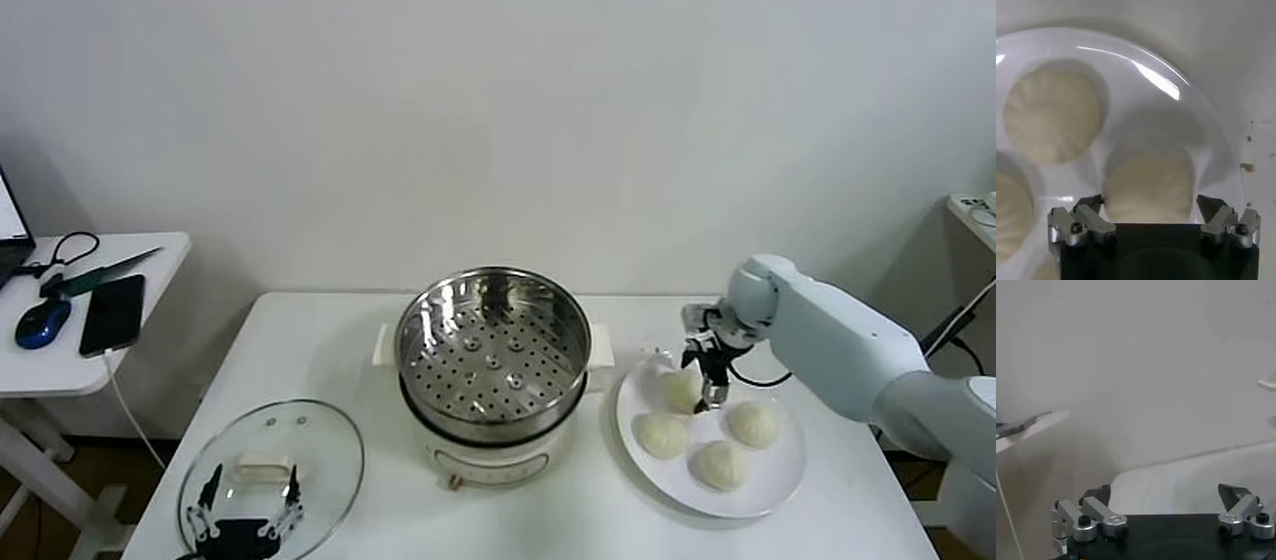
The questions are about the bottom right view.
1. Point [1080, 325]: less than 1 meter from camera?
yep
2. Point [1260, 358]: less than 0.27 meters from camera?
nope
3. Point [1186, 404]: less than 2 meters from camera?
yep
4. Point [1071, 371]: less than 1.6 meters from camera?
yep
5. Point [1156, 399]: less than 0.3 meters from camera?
nope
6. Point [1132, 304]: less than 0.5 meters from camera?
nope
